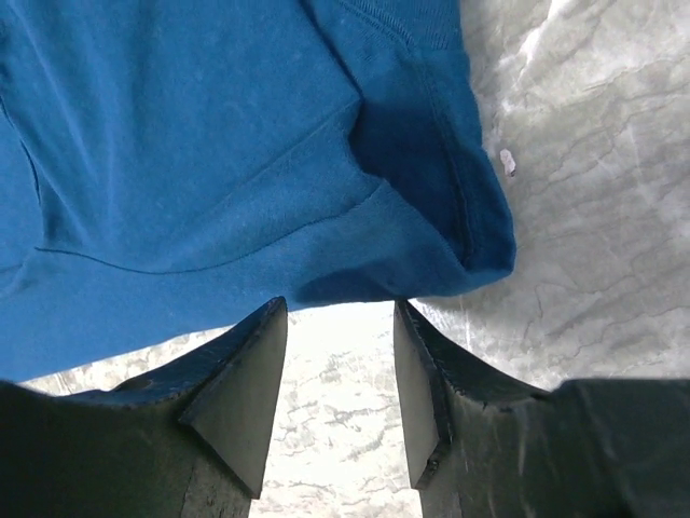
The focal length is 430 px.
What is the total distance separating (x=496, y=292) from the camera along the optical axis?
143mm

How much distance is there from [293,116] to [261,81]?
0.64 inches

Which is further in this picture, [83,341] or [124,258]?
[83,341]

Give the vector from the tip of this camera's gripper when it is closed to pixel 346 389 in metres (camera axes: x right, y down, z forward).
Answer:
(0.002, 0.040, 0.039)

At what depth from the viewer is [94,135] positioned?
0.19 meters

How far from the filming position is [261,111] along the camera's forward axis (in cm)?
15.2

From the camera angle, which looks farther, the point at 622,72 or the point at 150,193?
the point at 150,193

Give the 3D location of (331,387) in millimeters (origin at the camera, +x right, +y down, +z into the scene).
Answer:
(-10, 59, 192)

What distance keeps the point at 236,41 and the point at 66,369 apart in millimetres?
266

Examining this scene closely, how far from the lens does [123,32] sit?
0.16 m

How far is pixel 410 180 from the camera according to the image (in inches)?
5.51

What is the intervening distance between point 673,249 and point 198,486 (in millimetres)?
130

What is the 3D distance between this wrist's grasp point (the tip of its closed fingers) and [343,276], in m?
0.02

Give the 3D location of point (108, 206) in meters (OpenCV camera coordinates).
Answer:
(-0.116, -0.024, 0.198)

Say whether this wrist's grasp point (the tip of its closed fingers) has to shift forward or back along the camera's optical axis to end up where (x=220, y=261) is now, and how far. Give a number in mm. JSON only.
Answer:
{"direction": "forward", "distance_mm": 33}

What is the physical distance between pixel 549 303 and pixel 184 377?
0.364 ft

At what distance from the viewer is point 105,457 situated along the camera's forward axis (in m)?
0.05

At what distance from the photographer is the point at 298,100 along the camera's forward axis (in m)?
0.14

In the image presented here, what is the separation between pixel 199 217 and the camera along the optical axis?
18.1 cm

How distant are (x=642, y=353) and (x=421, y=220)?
0.08 meters

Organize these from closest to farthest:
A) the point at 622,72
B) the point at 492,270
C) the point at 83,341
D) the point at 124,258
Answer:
the point at 622,72 → the point at 492,270 → the point at 124,258 → the point at 83,341

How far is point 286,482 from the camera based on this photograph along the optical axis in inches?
9.17

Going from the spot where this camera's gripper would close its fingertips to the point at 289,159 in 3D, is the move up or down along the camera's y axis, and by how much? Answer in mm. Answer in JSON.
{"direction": "up", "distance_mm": 54}

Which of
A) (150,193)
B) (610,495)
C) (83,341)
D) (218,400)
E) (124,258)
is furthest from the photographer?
(83,341)

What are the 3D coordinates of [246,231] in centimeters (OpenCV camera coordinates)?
(-4.3, -1.0, 17.0)

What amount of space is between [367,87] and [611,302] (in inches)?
3.98

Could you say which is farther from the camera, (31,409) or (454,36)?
(454,36)
